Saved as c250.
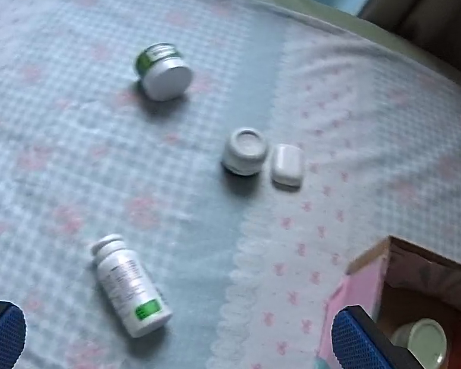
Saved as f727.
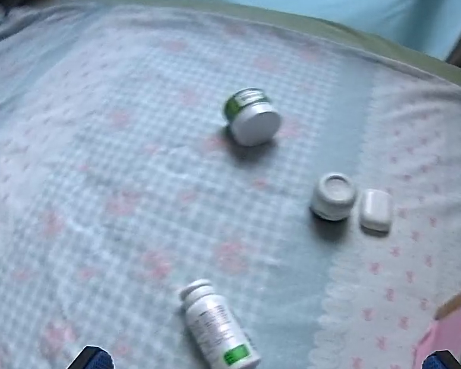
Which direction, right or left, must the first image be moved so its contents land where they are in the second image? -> right
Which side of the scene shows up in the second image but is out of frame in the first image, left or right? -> left
